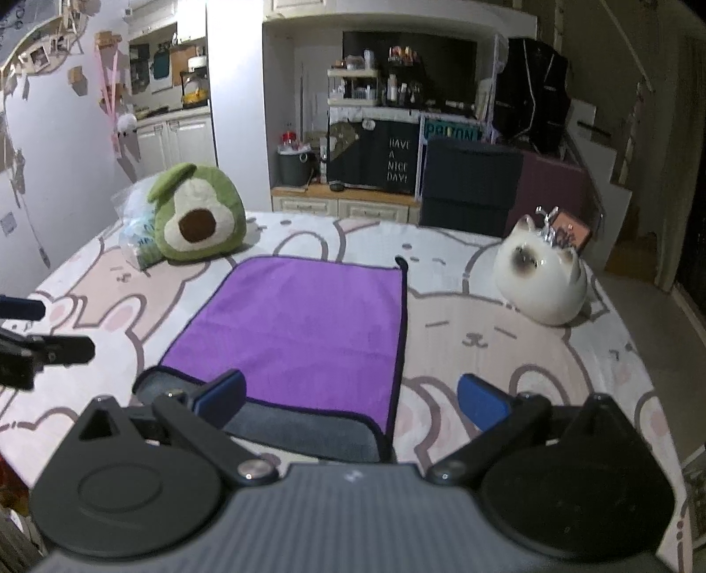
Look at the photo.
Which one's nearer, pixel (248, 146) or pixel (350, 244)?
pixel (350, 244)
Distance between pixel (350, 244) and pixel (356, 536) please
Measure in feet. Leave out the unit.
1.9
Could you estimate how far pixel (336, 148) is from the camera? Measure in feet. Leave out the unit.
6.7
